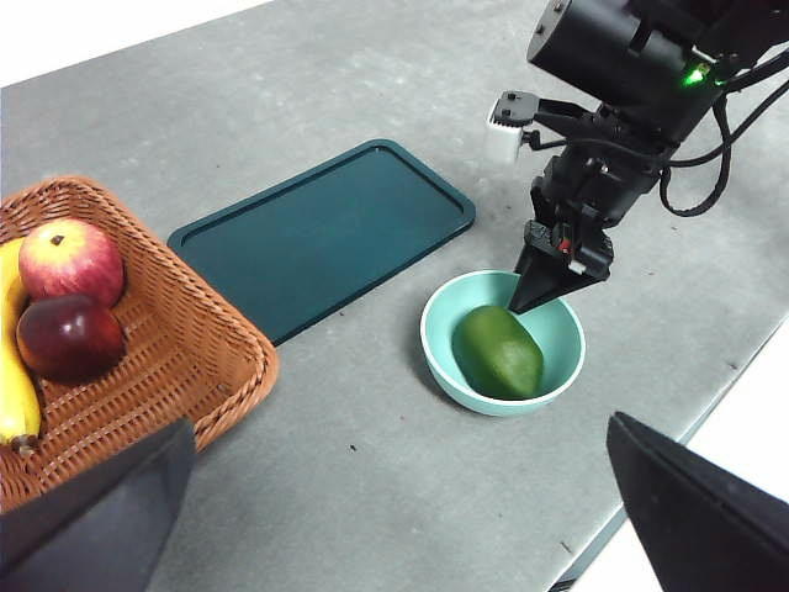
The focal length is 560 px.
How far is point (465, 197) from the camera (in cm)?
56.4
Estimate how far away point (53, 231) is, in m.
0.419
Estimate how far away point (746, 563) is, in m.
0.079
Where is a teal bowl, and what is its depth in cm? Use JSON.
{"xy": [433, 339], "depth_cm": 43.4}
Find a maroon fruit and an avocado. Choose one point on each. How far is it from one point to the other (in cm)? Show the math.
Maroon fruit: at (69, 339), depth ≈ 38.1 cm
Avocado: at (499, 353), depth ≈ 41.3 cm
Difference in the image plane ≈ 29.8 cm
Depth difference = 41.3 − 38.1 = 3.2 cm
Straight-line distance = √(difference in the image plane² + depth difference²) = √(29.8² + 3.2²) = 30.0 cm
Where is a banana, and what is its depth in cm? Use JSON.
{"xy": [16, 396], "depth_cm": 37.4}
